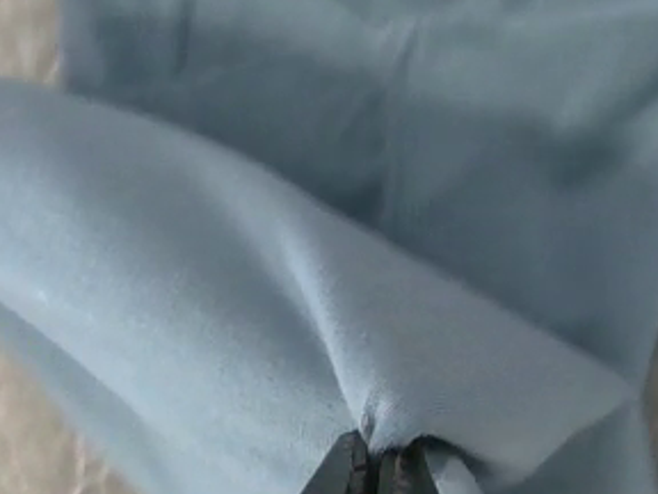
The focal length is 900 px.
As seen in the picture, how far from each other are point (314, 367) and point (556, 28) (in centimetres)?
12.7

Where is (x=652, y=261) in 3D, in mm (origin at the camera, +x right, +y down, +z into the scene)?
(86, 4, 233)

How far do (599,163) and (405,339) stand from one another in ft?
0.365

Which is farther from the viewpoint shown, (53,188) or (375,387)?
(53,188)

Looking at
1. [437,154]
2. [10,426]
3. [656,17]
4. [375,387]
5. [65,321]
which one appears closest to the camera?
[375,387]

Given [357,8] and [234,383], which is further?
[357,8]

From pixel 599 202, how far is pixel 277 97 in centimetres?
12.3

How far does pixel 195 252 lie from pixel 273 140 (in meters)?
0.143

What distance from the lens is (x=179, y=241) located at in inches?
7.36

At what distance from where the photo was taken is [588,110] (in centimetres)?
23.6

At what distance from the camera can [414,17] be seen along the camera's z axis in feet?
0.878

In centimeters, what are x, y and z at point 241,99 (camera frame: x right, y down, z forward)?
(-3.0, -5.1, 32.7)

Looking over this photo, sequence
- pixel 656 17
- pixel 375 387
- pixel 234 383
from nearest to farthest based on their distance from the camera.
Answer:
pixel 375 387
pixel 234 383
pixel 656 17

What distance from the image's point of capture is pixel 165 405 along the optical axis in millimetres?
180

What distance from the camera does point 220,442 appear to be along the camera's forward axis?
6.79 inches

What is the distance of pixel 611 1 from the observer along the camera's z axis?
225 millimetres

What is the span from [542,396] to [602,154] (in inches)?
3.32

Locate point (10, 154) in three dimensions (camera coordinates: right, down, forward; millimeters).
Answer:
(-72, -20, 213)

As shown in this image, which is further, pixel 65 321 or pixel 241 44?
pixel 241 44

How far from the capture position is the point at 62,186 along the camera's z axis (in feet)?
0.664

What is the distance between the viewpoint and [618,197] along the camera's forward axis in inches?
9.29

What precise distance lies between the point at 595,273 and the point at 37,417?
1.209 ft

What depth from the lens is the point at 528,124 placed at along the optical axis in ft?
0.819
